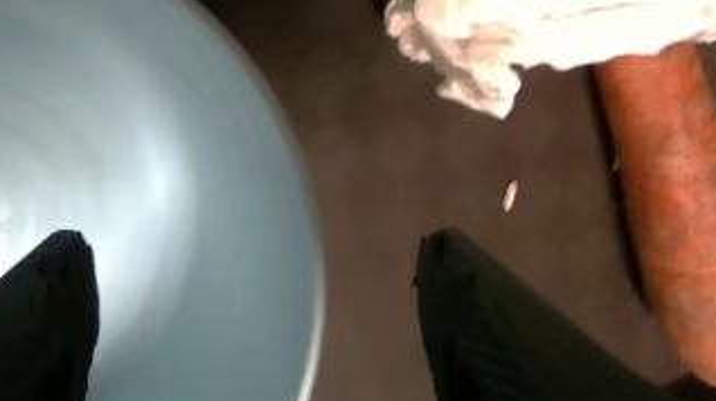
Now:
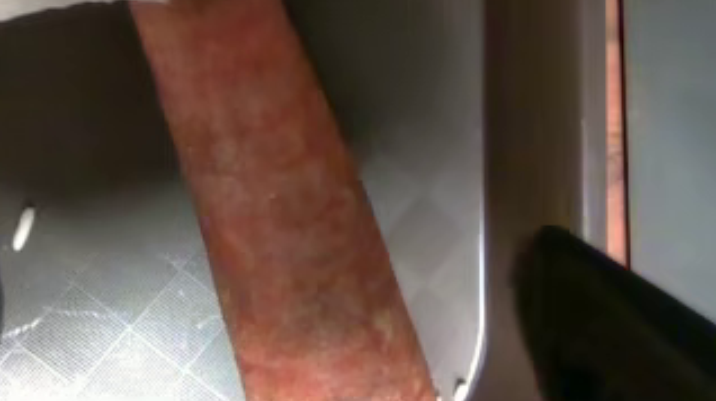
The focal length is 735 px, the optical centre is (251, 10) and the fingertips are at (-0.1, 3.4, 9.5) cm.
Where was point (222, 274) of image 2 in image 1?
[662, 219]
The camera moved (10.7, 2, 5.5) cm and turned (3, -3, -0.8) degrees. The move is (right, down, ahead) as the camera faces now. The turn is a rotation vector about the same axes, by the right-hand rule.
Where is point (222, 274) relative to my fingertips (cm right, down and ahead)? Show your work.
Match in image 1: (662, 219)
Lens distortion: small
Without the rotation = (662, 219) rotated by (-3, 3, 0.8) degrees = (718, 275)
Parallax in x = 718 − 222 = 496 px
Pixels from centre = 718 − 251 = 467 px
Depth = (focal length × move right − pixels from centre × move ahead) / parallax = (735 × 10.7 − 467 × 5.5) / 496 = (7864.5 − 2568.5) / 496 = 5296 / 496 = 10.7 cm
Right of the camera = (x − centre x) × depth / focal length = (222 − 251) × 10.7 / 735 = -0.4 cm
Down from the camera = (y − centre y) × depth / focal length = (274 − 10) × 10.7 / 735 = 3.8 cm
From the fingertips = (right, down, depth) − fingertips = (-0.4, 3.8, 10.7) − (-0.1, 3.4, 9.5) = (-0.3, 0.4, 1.2) cm
Between the fingers? maybe
